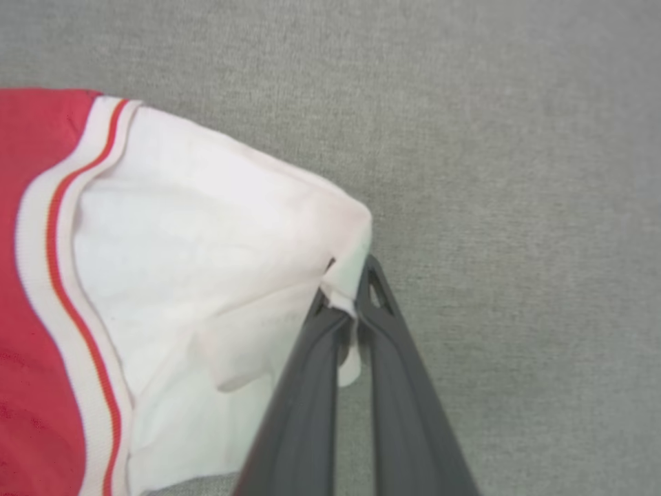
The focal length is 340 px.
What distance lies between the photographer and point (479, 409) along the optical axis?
0.148 m

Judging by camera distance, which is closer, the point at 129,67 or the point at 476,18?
the point at 129,67

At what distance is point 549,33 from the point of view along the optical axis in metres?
0.178

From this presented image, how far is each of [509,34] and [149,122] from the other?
18.7 cm

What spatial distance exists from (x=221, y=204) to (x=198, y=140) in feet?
0.091

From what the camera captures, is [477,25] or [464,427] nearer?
[464,427]

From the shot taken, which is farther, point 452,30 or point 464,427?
point 452,30

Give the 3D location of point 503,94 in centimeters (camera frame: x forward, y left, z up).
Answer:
(16.7, -9.0, 8.0)

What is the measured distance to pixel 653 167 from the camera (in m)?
0.175

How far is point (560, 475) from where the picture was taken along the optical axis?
0.489ft

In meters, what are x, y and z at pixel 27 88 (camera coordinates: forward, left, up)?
(0.143, 0.130, 0.068)

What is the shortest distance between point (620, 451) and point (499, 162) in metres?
0.158

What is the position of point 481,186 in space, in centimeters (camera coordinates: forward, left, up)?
(15.9, -7.4, 3.0)

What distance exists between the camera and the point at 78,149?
0.138m

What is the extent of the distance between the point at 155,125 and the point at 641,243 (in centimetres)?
24.5

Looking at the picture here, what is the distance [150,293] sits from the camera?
13.0 centimetres

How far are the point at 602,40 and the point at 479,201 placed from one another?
0.137 m

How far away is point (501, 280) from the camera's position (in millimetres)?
155

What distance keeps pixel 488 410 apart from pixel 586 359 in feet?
0.192

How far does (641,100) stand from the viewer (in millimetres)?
180

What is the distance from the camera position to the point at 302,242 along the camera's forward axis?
0.444 feet
